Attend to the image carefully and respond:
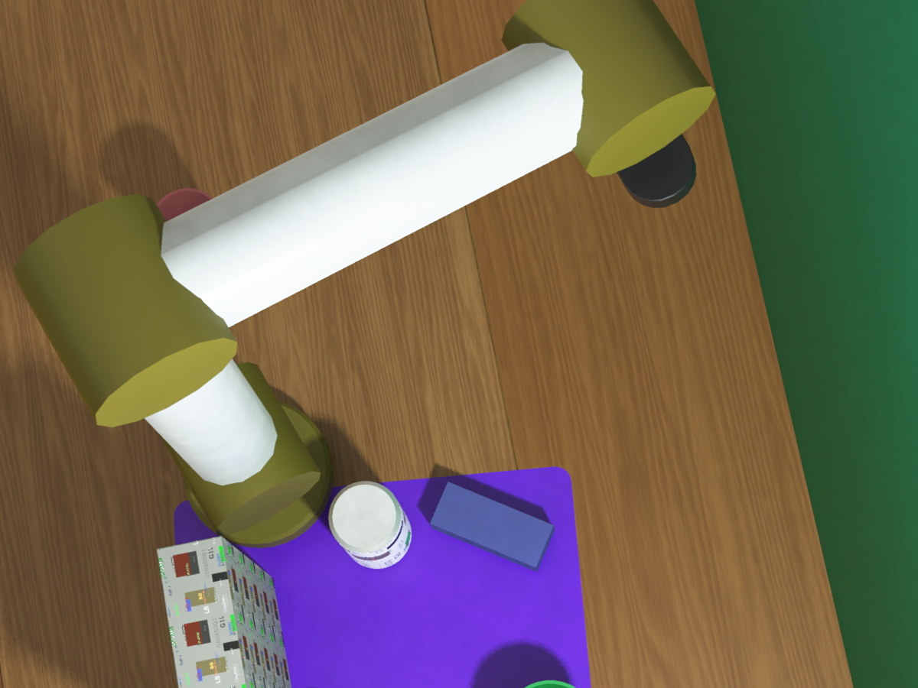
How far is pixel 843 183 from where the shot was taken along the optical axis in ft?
6.60

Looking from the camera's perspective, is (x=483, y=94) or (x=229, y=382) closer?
(x=483, y=94)

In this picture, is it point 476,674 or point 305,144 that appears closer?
point 476,674

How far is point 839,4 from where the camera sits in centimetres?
185.5

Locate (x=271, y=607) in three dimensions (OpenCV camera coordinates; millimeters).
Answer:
(-176, 246, 1963)

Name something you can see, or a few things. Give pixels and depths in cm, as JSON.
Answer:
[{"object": "can", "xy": [370, 524], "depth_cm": 190.2}]

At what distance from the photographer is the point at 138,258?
138.3cm

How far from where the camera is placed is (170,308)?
4.511ft

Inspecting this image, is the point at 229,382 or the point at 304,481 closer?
the point at 229,382

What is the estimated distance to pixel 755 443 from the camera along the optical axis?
2.72 meters

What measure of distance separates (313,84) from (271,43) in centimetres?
6.3

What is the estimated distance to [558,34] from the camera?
1.47 metres

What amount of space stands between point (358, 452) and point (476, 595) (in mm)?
182

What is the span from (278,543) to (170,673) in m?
0.16

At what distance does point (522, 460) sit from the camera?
2.74 meters

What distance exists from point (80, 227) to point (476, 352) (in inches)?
28.76

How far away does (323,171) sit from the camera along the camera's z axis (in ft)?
4.68

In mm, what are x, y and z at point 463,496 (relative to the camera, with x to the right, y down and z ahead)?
(5, 145, 1989)
